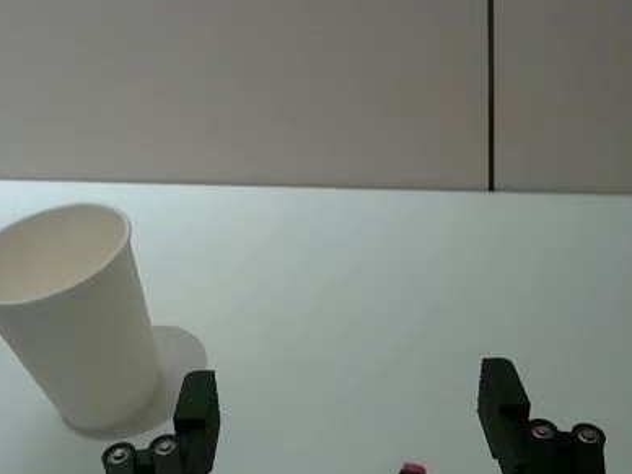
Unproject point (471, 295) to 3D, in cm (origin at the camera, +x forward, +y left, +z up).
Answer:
(43.5, -10.5, -3.9)

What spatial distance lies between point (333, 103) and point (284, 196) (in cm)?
9.7

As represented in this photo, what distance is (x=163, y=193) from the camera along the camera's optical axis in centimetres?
60.5

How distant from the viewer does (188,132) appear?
579mm

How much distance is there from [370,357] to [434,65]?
0.222 meters

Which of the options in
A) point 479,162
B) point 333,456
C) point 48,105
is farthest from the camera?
point 48,105

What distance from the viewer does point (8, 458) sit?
0.385m

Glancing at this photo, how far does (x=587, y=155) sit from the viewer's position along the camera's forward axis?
0.481 m

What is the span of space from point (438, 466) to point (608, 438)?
8.9 cm

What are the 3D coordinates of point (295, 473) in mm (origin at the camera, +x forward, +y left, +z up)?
(349, 11, -125)

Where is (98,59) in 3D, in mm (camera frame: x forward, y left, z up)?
(558, 191, 156)

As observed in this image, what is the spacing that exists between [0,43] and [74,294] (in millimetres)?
371

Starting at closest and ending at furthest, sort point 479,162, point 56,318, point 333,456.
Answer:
point 56,318 < point 333,456 < point 479,162

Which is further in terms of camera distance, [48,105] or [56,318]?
[48,105]

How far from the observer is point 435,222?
0.505m

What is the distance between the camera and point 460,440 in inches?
13.69

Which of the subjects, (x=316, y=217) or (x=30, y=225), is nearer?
(x=30, y=225)

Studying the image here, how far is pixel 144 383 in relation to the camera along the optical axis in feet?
1.261

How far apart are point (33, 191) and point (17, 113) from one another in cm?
7.9

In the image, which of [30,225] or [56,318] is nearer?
[56,318]

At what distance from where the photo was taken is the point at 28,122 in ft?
2.048

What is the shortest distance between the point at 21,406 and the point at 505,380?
0.350 meters

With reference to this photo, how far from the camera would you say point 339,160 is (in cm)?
55.1
